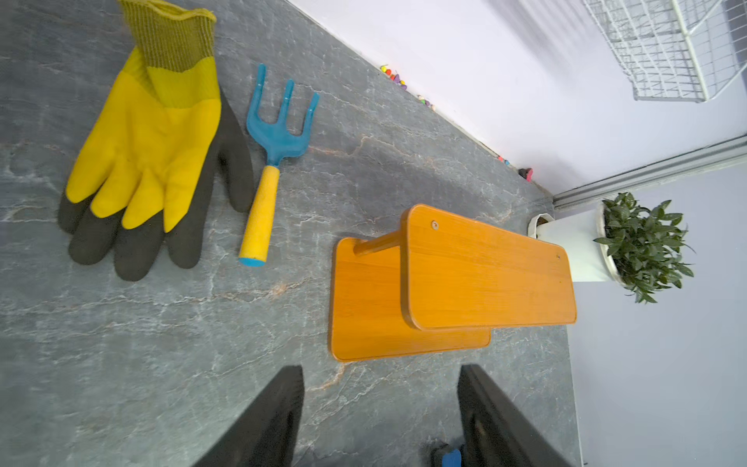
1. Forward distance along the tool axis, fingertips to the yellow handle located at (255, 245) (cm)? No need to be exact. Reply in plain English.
The remaining forward travel before the fingers are even with the yellow handle located at (255, 245) is 16 cm.
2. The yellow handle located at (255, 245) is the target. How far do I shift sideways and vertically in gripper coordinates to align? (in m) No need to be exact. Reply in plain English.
The in-plane displacement from the gripper axis to the yellow handle located at (255, 245) amounts to 0.12 m to the left and 0.04 m down.
